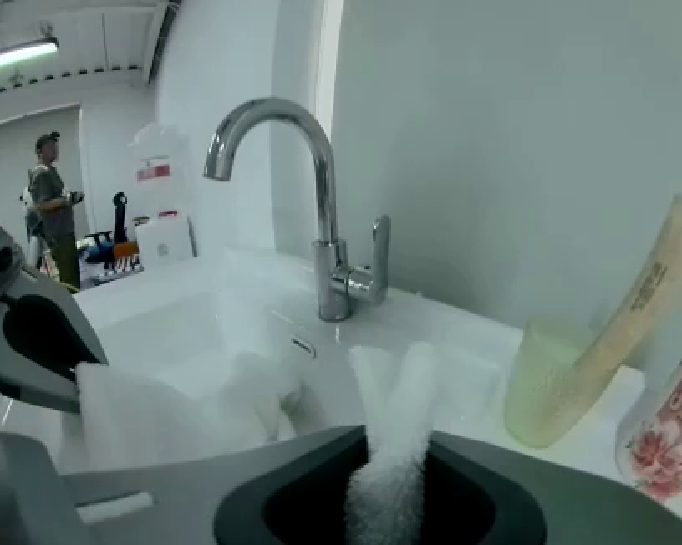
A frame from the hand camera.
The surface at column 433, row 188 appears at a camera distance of 42cm.
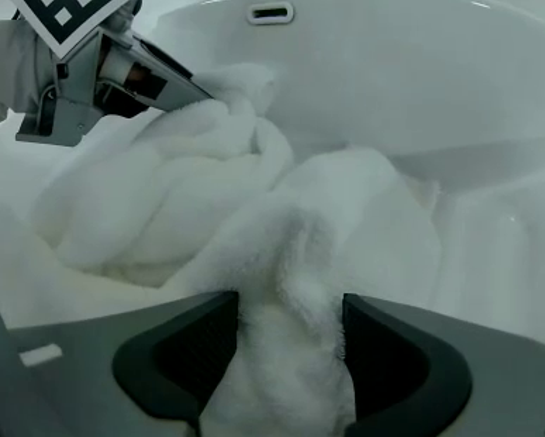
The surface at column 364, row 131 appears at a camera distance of 17cm.
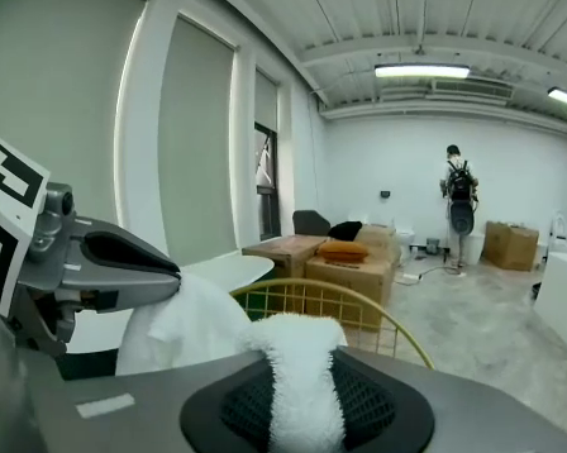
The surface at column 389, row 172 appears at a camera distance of 314cm.
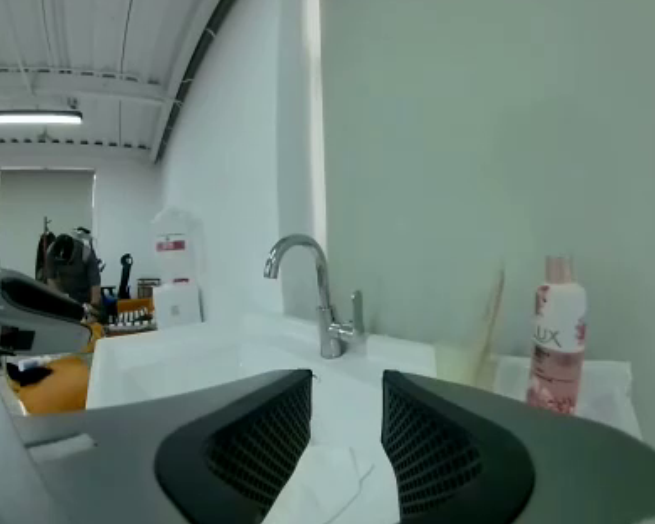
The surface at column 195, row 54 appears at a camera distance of 173cm.
